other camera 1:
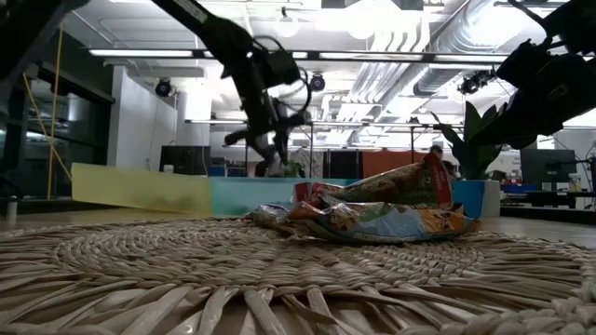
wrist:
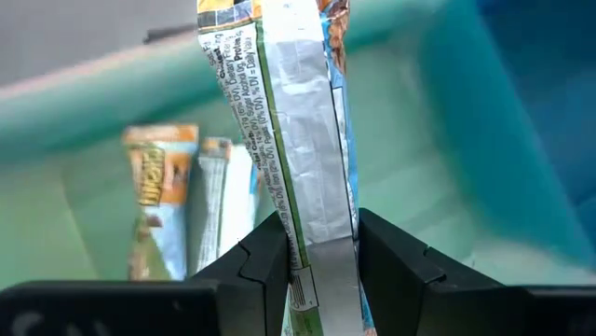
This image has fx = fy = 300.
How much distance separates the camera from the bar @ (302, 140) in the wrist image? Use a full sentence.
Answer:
From the lens, the bar @ (302, 140) in the wrist image is about 7.8 centimeters away.
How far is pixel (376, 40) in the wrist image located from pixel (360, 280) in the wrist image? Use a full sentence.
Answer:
Measured point to point, pixel (376, 40) in the wrist image and pixel (360, 280) in the wrist image are 19.6 centimeters apart.
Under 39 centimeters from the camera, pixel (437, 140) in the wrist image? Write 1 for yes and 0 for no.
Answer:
1
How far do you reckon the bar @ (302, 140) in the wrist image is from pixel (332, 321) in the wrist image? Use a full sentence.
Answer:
A string stretched from the bar @ (302, 140) in the wrist image to pixel (332, 321) in the wrist image would measure 5.8 centimeters.
